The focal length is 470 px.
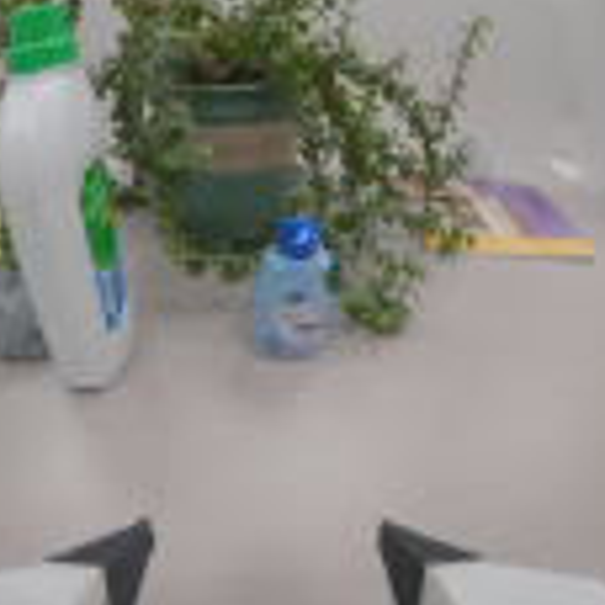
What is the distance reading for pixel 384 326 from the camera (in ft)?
1.24

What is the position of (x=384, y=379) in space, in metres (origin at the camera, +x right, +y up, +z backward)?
(0.063, -0.058, -0.344)

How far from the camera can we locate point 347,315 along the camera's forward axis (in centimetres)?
37.3

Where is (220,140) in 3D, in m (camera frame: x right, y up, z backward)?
(-0.068, 0.140, -0.377)

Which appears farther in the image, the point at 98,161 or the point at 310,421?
the point at 310,421

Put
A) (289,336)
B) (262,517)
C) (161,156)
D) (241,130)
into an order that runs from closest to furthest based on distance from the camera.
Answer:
(262,517) < (161,156) < (289,336) < (241,130)

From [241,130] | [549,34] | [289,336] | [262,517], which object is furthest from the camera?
[549,34]

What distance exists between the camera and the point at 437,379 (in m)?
0.35

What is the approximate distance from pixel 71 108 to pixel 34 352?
20.0 centimetres

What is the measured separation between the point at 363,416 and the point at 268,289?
0.11 metres

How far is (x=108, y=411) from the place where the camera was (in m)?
0.30

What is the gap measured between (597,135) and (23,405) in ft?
2.91

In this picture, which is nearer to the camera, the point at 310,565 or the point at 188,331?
the point at 310,565

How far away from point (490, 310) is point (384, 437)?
19.0cm

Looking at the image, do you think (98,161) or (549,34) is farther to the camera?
(549,34)

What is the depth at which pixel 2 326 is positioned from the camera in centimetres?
30.0

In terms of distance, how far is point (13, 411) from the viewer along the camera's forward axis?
0.28 meters

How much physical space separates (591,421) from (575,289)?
0.20 meters

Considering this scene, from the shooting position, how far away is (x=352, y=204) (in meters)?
0.46

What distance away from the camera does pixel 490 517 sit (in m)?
0.26

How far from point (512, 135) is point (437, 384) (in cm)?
47.2

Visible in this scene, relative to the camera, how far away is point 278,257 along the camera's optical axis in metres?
0.30

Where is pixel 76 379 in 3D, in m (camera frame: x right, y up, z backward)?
(-0.158, -0.054, -0.296)
